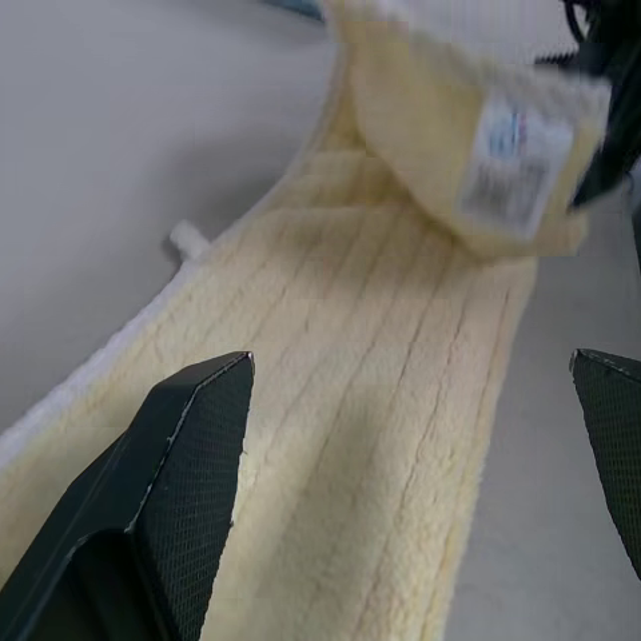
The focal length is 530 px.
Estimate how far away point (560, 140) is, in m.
0.139
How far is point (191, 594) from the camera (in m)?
0.070
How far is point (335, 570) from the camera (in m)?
0.130
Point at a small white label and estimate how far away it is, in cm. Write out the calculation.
Position in the image: (521, 150)
Opposite edges: (488, 223), (534, 111)
Apparent span = sqrt((534 - 488)^2 + (223 - 111)^2) = 121 px
Actual span ≈ 3.5 cm
Distance = focal length * actual span / apparent span = 530 * 3.5 / 121 = 15.3 cm
